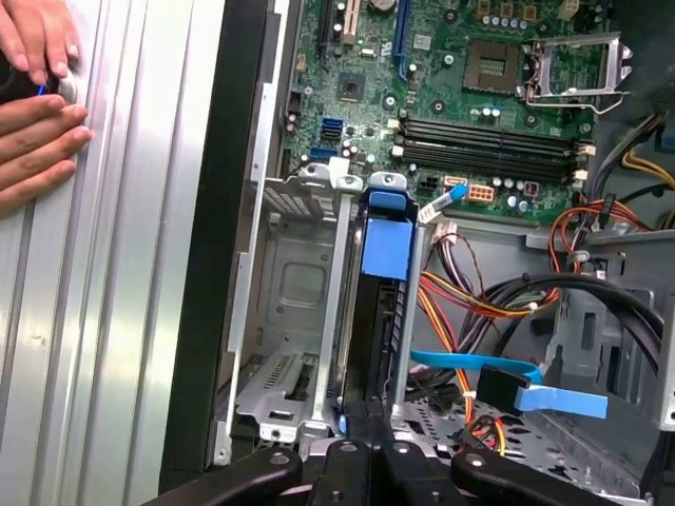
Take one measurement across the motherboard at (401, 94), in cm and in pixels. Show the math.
True span: about 24.5 cm
Edges: (292, 84), (594, 114)
Span in pixels = sqrt((594 - 292)^2 + (114 - 84)^2) = 303 px
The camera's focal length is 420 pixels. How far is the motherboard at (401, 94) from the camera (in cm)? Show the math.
Depth = focal length * true span / span in pixels = 420 * 24.5 / 303 = 34.0 cm
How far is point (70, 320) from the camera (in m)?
0.36
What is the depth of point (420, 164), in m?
0.33
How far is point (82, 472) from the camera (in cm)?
35.6
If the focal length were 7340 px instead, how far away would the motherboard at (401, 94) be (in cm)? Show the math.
Depth = focal length * true span / span in pixels = 7340 * 24.5 / 303 = 593.5 cm
